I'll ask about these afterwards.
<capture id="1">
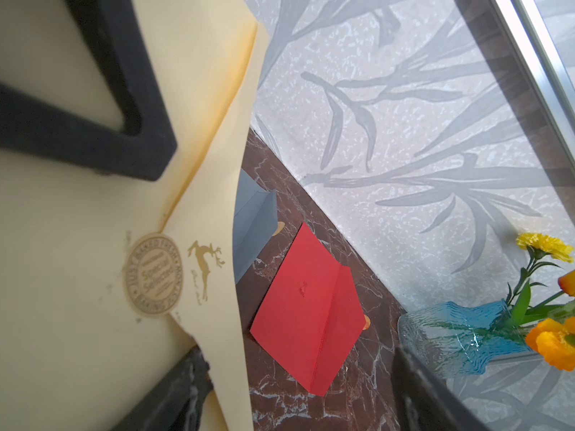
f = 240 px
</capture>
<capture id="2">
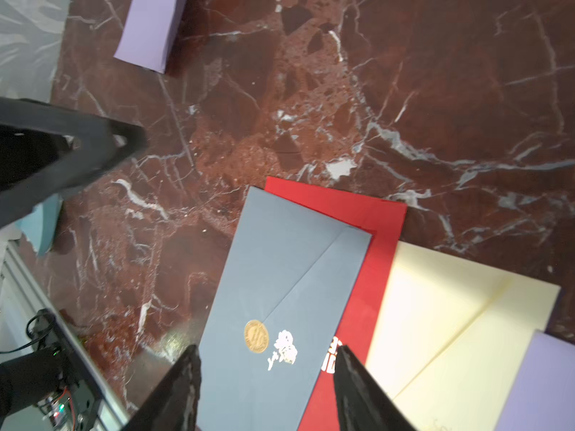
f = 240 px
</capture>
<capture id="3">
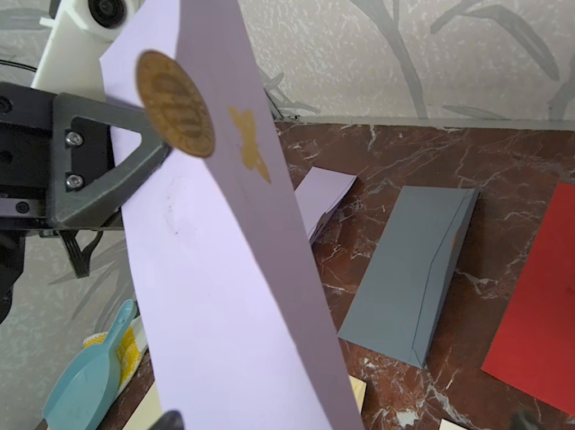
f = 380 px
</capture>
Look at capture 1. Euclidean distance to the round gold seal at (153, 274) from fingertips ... 6.2 cm
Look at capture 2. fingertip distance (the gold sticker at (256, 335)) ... 12.4 cm
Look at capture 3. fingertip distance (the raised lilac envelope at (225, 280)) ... 7.4 cm
